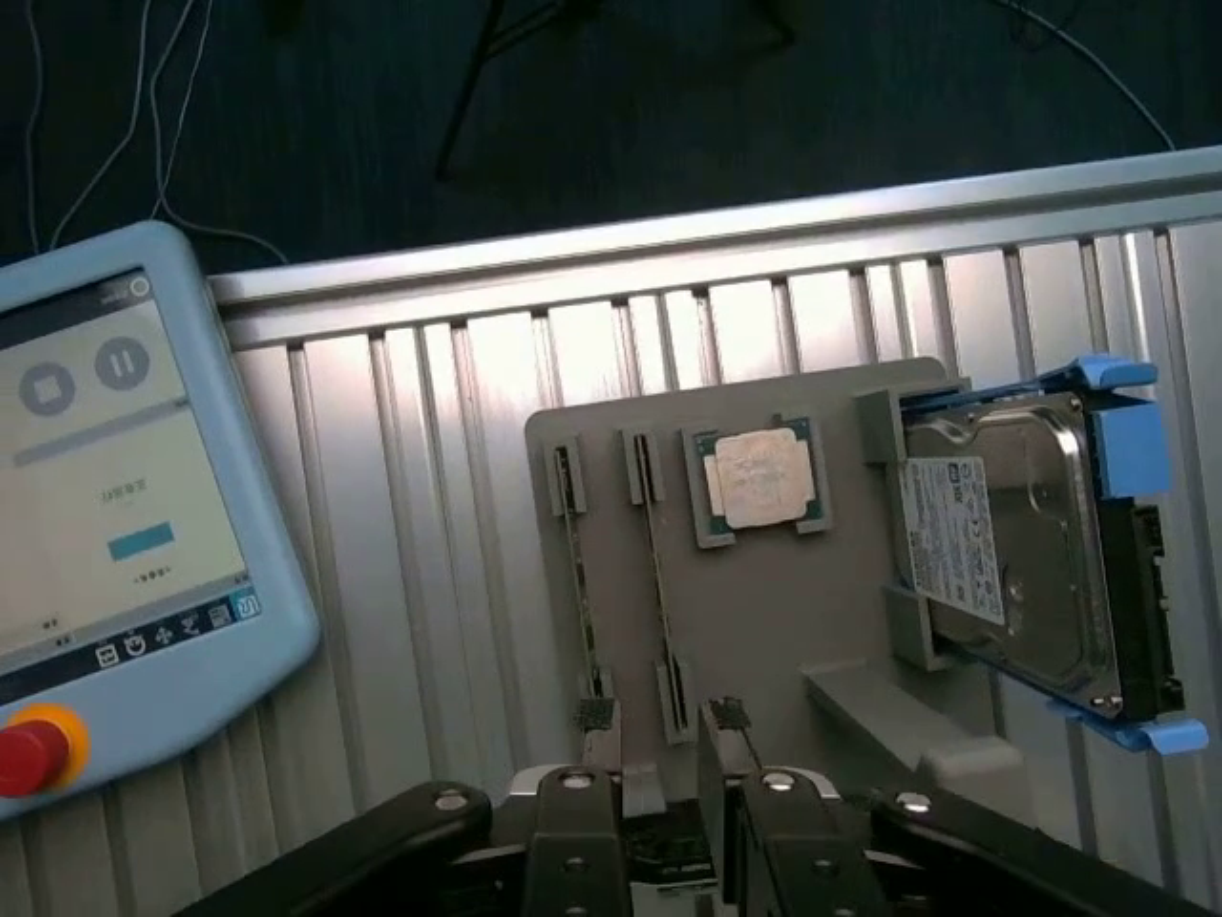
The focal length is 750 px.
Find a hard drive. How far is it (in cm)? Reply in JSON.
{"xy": [1037, 572], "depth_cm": 24.6}
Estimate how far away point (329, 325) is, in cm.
36.6
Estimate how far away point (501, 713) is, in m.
0.365
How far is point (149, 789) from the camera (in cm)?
36.1
